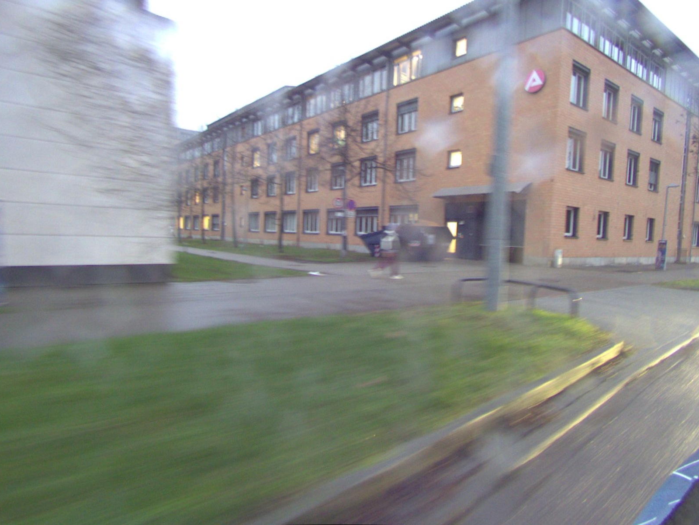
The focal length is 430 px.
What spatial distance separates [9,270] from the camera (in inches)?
323

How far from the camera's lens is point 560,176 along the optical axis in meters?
21.2

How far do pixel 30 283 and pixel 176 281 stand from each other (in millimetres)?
2767

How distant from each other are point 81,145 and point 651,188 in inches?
1258

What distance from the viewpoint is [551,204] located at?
69.7ft

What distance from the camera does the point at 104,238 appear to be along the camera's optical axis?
362 inches

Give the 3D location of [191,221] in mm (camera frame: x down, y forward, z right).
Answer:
(-5748, 62625, -23030)

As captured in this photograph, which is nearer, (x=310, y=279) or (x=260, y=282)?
(x=260, y=282)

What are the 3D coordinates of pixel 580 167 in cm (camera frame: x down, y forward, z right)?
(-480, 2314, 1217)

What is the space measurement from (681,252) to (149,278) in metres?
37.4

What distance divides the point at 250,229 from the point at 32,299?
4118 cm

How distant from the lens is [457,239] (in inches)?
1015

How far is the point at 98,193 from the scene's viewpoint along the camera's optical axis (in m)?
9.05

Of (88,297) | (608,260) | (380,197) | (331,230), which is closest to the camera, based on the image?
(88,297)

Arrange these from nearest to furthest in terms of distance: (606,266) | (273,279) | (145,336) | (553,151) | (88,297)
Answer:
(88,297) → (145,336) → (273,279) → (553,151) → (606,266)

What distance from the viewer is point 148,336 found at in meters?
9.71

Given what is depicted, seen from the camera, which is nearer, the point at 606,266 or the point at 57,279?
the point at 57,279

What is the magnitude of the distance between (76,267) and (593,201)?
2401cm

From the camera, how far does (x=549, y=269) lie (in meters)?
18.6

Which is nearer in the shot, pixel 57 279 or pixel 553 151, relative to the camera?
pixel 57 279

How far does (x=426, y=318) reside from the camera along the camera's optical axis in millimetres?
6274

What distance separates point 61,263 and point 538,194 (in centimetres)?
2025

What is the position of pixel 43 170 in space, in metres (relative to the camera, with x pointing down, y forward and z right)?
(-1.75, 8.44, -6.07)
